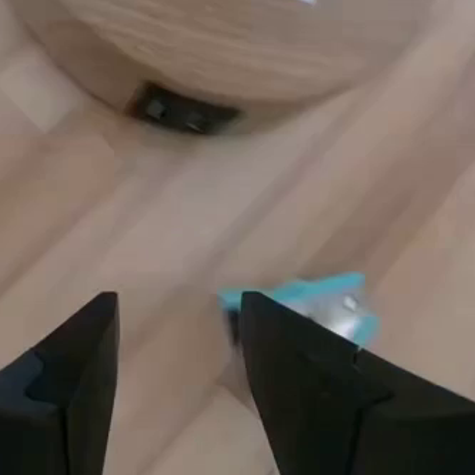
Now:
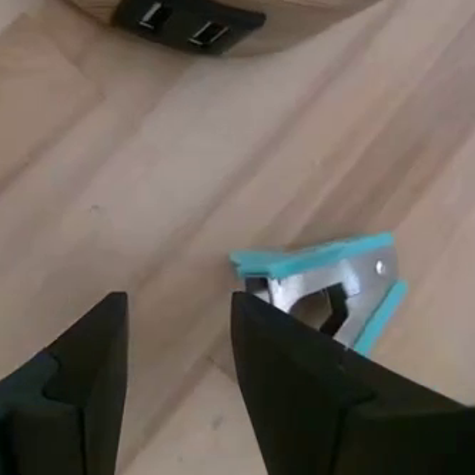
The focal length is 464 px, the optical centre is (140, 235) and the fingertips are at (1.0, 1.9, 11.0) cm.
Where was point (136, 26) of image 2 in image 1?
[148, 118]
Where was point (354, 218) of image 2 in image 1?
[351, 257]
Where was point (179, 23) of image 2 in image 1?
[175, 116]
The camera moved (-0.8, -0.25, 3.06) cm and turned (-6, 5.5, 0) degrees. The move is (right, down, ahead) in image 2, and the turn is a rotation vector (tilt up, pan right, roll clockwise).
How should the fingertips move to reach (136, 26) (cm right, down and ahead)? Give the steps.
Match in image 1: (148, 118)
Lens distortion: small
With the camera's turn undone = (148, 118) rotated by (6, -5.5, 0) degrees = (103, 64)
Disparity in y = 64 - 26 = 38 px
Pixels from centre = 64 - 235 = -171 px
Depth = (focal length * move down - pixels from centre * move ahead) / disparity = (464 * (-0.25) - (-171) * 3.06) / 38 = (-116 - (-523.26)) / 38 = 407.26 / 38 = 10.7 cm
Right of the camera = (x - centre x) * depth / focal length = (136 - 140) * 10.7 / 464 = -0.1 cm
Down from the camera = (y - centre y) * depth / focal length = (26 - 235) * 10.7 / 464 = -4.8 cm
Offset = (right, down, depth) - fingertips = (-0.1, -4.8, 10.7) - (1.0, 1.9, 11.0) = (-1.1, -6.7, -0.3) cm
Between the fingers? no
